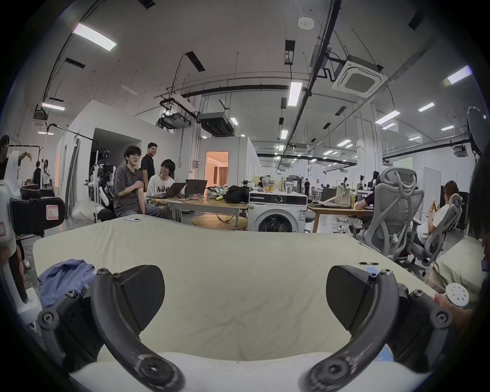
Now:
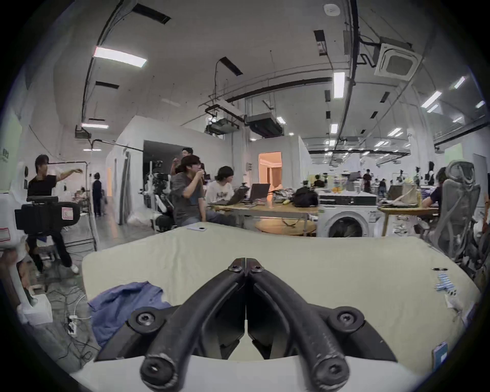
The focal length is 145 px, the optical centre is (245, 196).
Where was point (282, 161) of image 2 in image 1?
[229, 161]
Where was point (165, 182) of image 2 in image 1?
[109, 173]
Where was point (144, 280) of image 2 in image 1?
[80, 258]
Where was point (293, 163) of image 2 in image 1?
[239, 164]
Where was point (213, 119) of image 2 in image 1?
[167, 112]
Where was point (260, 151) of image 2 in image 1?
[209, 150]
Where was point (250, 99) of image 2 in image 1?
[207, 97]
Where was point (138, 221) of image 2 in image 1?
[82, 214]
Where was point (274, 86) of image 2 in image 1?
[231, 88]
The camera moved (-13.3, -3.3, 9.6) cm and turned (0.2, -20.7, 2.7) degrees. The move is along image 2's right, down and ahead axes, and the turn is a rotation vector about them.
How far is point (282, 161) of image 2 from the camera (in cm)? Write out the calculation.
In image 1: (229, 161)
Lens distortion: small
Without the rotation = (229, 161) rotated by (-0.2, 20.7, -2.7) degrees = (281, 160)
Parallax in x = 281 − 282 = -1 px, too small to triangulate
Estimated depth ≈ 617.0 cm
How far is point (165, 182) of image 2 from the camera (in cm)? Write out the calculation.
In image 1: (109, 173)
Lens distortion: too large to triangulate
Estimated depth ≈ 292.6 cm
